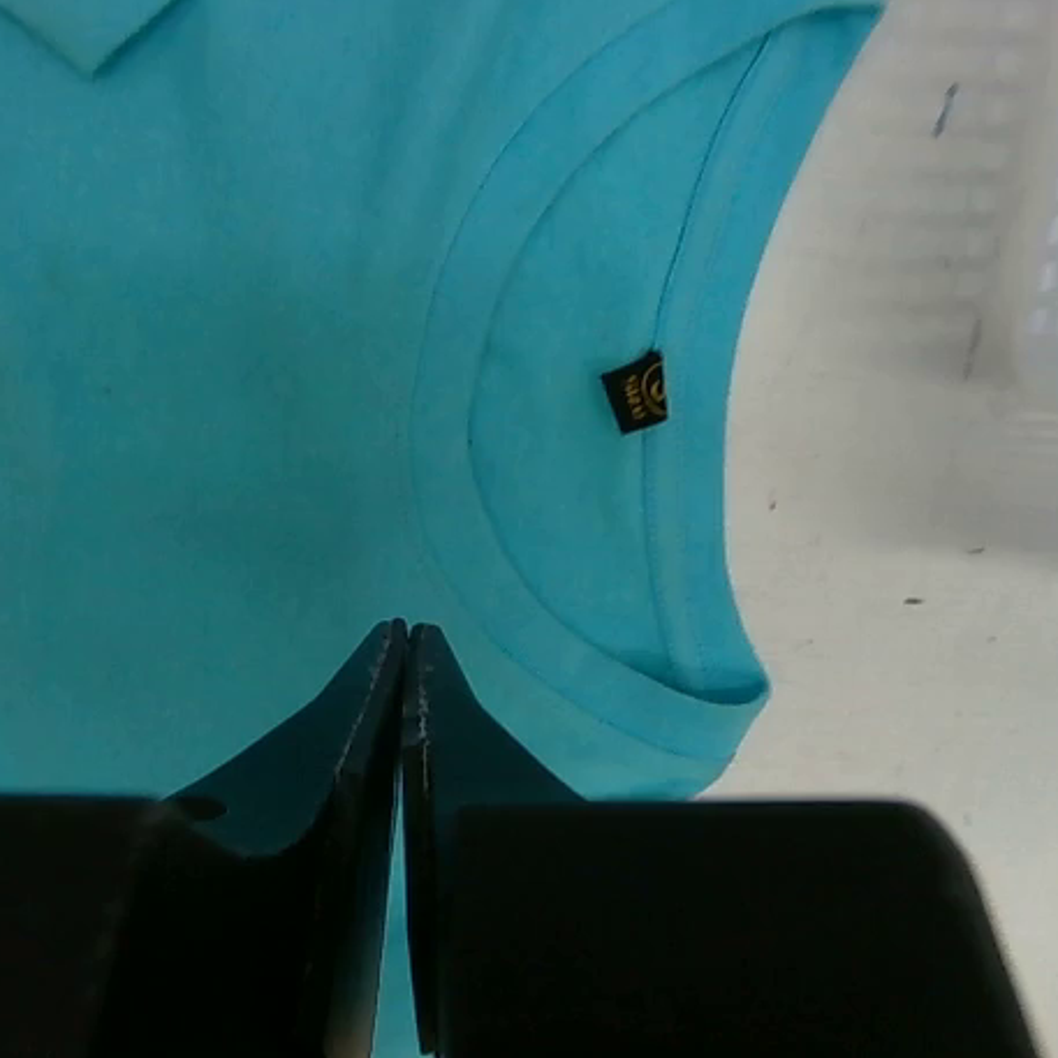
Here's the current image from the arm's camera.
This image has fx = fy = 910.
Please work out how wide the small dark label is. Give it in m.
0.014 m
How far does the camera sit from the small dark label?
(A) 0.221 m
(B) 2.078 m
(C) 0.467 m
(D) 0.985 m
(A) 0.221 m
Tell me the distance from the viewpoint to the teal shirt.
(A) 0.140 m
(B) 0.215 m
(B) 0.215 m
